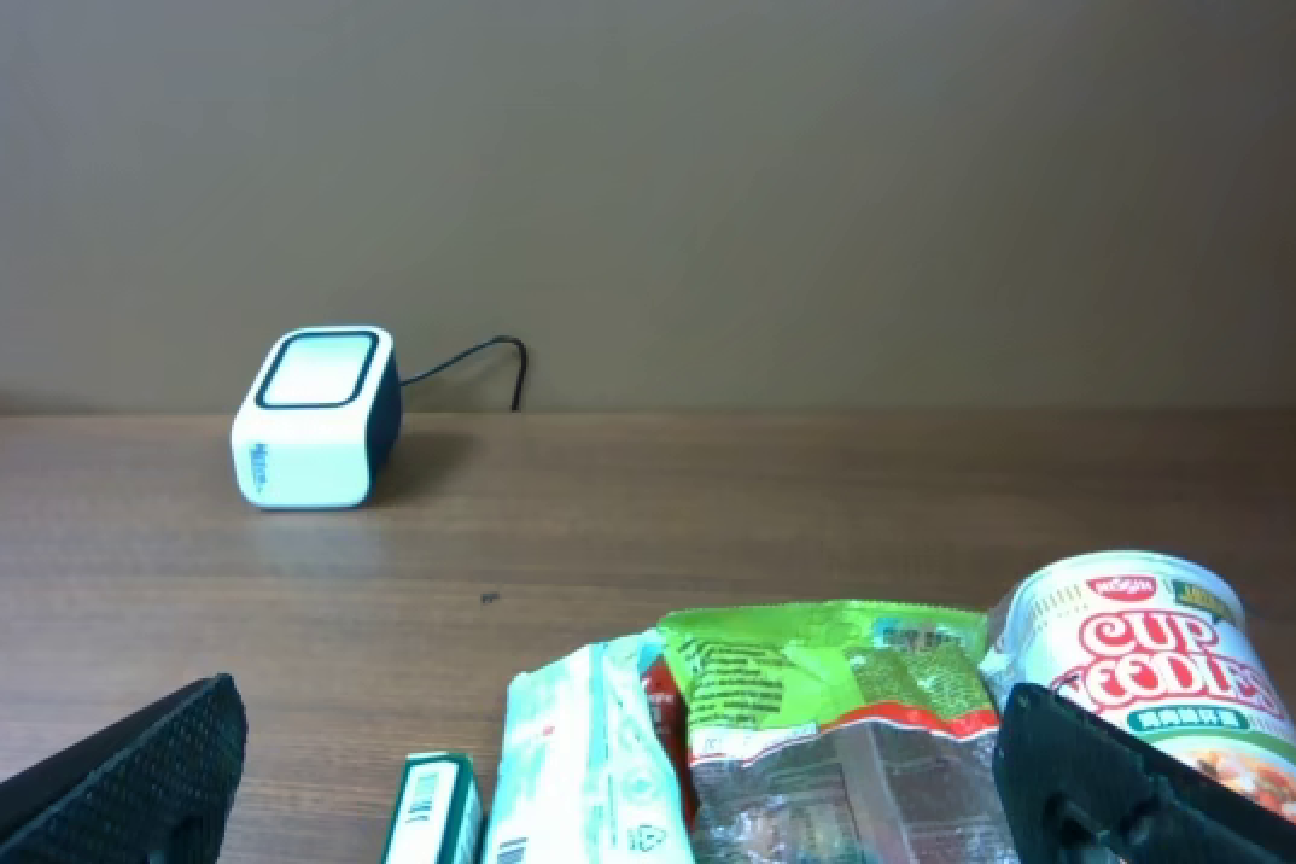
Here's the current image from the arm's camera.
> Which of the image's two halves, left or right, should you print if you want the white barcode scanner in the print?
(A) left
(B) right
(A) left
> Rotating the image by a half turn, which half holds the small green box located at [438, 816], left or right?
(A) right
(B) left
(A) right
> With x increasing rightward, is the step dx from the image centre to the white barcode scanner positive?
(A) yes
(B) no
(B) no
